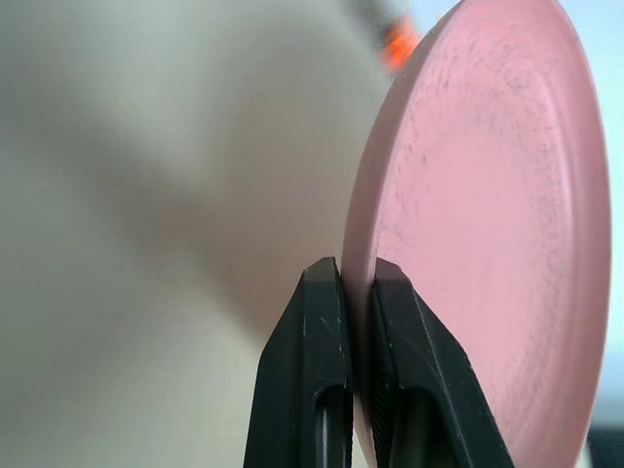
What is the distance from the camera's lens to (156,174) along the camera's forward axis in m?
0.131

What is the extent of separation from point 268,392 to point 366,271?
0.030 meters

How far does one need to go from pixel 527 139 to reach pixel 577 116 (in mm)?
36

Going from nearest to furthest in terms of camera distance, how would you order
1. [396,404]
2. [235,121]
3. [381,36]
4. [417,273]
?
[396,404] < [417,273] < [235,121] < [381,36]

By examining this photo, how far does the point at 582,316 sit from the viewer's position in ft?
0.668

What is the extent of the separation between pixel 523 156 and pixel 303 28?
148 millimetres

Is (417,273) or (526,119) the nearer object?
(417,273)

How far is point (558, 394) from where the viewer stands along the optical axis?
0.188 meters

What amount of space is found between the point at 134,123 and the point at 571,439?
230 millimetres

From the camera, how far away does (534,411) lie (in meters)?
0.180

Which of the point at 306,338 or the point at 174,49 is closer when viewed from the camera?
the point at 306,338

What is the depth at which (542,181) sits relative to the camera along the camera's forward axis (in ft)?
0.625

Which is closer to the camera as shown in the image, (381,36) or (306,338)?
(306,338)

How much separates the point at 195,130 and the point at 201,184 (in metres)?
0.023

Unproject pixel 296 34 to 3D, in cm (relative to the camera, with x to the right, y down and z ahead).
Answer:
(-0.9, -11.8, 22.4)

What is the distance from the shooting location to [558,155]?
0.196m

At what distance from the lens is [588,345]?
199mm

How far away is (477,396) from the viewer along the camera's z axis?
0.061 meters

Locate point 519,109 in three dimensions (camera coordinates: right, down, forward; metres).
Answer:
(0.091, -0.055, 0.168)

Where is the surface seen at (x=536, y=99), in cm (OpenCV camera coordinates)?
(10.3, -6.2, 17.4)

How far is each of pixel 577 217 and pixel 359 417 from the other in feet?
0.641

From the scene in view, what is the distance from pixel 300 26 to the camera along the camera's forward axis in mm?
231

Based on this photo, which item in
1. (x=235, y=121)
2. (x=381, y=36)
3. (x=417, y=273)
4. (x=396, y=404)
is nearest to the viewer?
(x=396, y=404)
